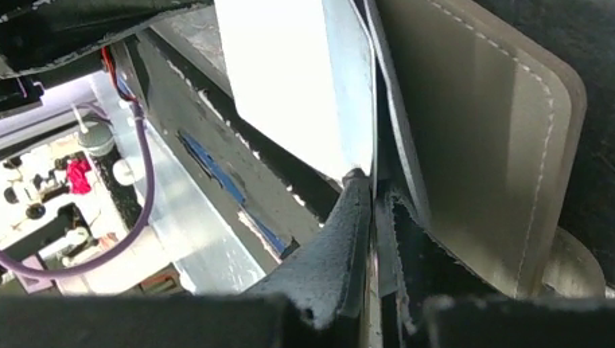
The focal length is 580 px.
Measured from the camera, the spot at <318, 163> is 206 mm away.
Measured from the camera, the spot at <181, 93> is 384 mm away.
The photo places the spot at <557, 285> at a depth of 125 mm.
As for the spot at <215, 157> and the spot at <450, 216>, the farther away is the spot at <215, 157>.
